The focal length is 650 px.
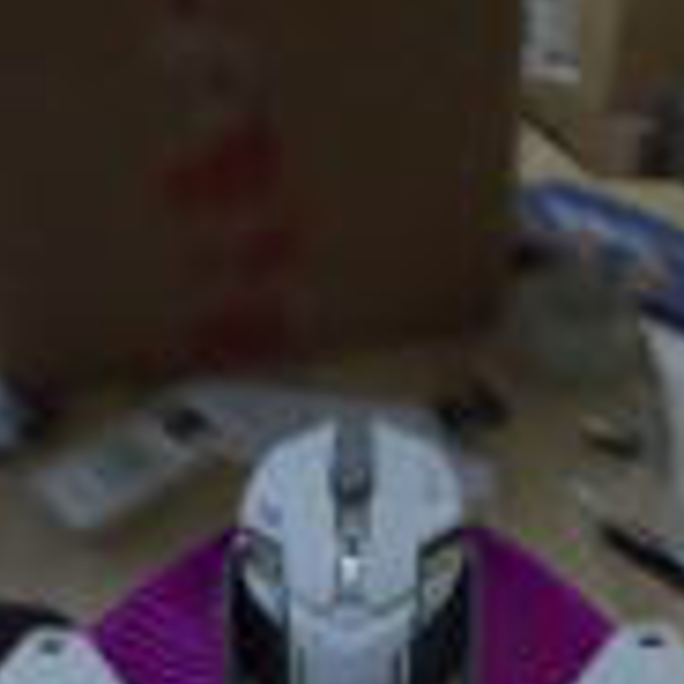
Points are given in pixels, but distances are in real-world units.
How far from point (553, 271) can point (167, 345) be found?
0.31 m

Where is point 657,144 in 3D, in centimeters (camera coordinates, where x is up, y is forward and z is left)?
(55.9, 167.7, -92.5)

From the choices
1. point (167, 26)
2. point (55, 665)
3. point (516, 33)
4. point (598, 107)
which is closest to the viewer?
point (55, 665)

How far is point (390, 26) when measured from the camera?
0.37 m

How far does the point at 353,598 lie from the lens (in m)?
0.13

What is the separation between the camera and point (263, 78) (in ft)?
1.22

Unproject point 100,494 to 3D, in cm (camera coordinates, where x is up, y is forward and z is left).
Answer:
(-9.4, 36.9, 14.6)

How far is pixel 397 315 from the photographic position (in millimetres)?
498

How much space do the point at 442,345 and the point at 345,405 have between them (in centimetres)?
10.3

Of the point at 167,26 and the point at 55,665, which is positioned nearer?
the point at 55,665

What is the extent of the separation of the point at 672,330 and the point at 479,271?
0.17 metres

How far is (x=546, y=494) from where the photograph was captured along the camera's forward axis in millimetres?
380

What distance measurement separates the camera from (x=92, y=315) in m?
0.44

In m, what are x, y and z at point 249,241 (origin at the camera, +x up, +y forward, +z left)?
(0.067, 0.431, 0.063)

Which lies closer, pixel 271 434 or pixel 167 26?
pixel 167 26

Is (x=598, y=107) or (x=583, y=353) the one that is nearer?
(x=583, y=353)

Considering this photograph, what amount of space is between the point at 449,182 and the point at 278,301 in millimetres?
148

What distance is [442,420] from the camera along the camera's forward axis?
0.43 metres

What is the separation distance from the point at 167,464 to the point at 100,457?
46 millimetres

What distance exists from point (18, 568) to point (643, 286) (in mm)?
512

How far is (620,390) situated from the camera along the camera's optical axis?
45.2cm

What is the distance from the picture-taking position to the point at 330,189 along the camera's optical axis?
1.392 ft

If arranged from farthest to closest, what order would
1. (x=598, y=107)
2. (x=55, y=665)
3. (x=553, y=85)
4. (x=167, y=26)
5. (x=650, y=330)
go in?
(x=553, y=85) → (x=598, y=107) → (x=650, y=330) → (x=167, y=26) → (x=55, y=665)
